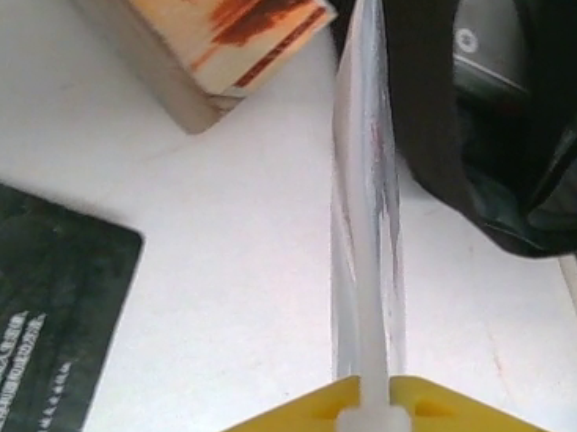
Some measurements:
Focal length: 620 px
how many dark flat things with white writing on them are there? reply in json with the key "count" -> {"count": 1}
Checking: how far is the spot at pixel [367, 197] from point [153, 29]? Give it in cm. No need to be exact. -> My estimate is 18 centimetres.
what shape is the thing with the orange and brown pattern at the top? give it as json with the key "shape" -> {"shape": "rectangular"}
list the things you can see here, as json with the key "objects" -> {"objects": ["dark flat item with white writing", "box-like item with orange and brown pattern", "black bag-like item", "clear plastic packet", "yellow gripper", "white surface"]}
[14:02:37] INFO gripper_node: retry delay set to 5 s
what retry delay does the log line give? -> 5 s
